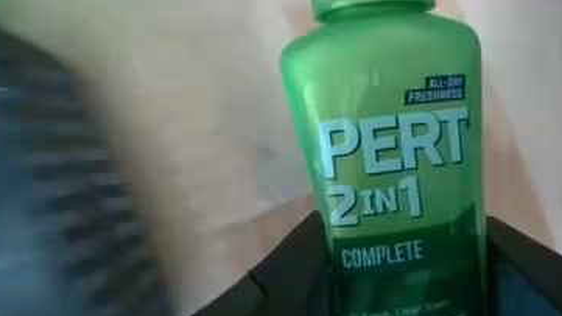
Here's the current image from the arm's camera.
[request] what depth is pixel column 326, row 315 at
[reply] 8.4 centimeters from the camera.
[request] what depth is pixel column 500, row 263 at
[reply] 8.1 centimeters from the camera.
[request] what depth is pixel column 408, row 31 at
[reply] 7.7 centimeters from the camera.
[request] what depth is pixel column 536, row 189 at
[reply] 14.0 centimeters from the camera.
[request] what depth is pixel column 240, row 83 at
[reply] 16.0 centimeters from the camera.
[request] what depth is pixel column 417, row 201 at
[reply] 7.8 centimeters from the camera.
